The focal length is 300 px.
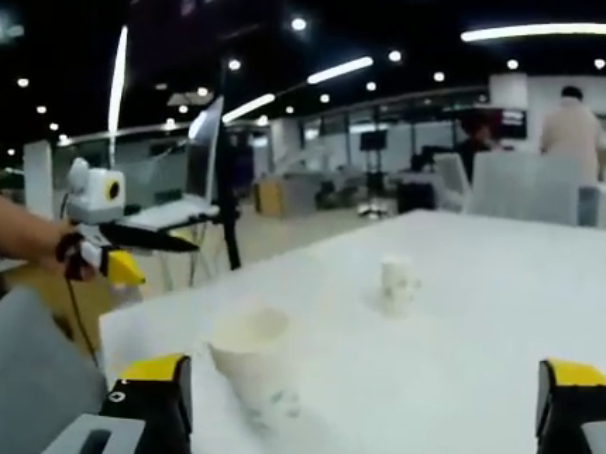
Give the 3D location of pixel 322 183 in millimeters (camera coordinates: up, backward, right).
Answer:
(852, -5898, 369)

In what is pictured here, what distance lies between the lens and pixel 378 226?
101.3cm

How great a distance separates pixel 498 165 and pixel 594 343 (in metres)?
0.92

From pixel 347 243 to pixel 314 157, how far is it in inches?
203.42

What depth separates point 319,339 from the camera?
39.0cm

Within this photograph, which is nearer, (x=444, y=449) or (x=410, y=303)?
(x=444, y=449)

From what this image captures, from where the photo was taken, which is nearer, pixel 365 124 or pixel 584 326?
pixel 584 326

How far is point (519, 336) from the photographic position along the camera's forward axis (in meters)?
0.30

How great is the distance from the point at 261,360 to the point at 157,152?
6653 millimetres

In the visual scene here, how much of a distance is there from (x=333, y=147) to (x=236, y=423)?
5784 mm

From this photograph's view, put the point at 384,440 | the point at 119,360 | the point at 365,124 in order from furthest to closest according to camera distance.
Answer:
the point at 365,124
the point at 119,360
the point at 384,440

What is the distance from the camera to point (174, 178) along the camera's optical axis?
236.80 inches

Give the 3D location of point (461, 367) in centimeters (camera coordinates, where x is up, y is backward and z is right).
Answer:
(-16.1, -27.6, 17.2)

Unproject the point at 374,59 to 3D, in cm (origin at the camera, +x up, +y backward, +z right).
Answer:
(270.7, -418.9, 103.4)

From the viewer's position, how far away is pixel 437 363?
295mm

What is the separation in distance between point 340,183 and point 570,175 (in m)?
5.16

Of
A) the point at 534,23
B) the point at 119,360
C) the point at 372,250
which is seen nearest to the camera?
the point at 119,360

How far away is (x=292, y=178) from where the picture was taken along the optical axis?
18.622 feet

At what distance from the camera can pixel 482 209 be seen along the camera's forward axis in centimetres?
101.4

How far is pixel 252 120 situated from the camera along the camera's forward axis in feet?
19.34

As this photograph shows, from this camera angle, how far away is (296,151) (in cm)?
585.5

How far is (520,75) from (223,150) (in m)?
5.31
